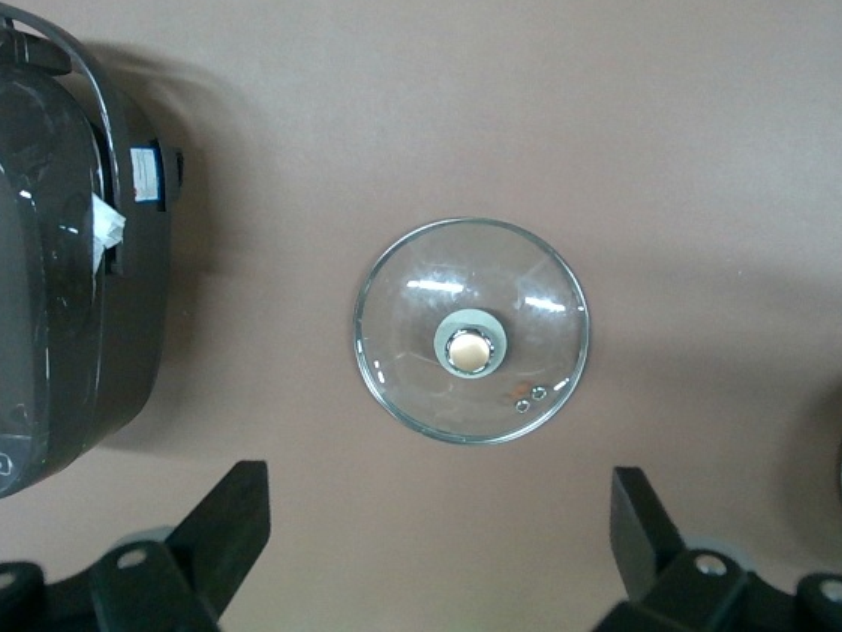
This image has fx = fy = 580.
**How far are the pincers' tips from the lid at (x=470, y=323)?**
0.396m

